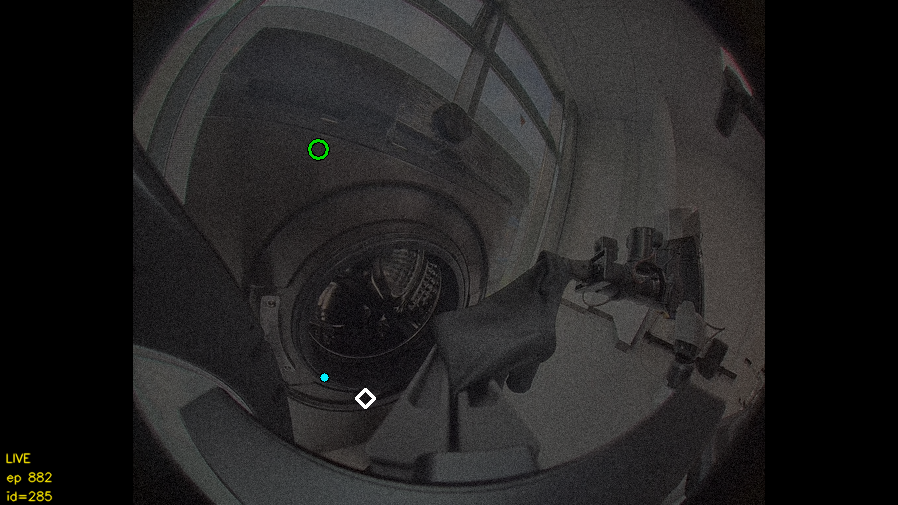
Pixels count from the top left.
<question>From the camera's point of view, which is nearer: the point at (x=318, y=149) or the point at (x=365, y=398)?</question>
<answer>point at (x=318, y=149)</answer>
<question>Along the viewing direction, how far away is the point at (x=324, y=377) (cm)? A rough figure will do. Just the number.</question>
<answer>20</answer>
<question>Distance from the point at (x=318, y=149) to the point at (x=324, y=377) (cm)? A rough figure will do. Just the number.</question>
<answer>32</answer>
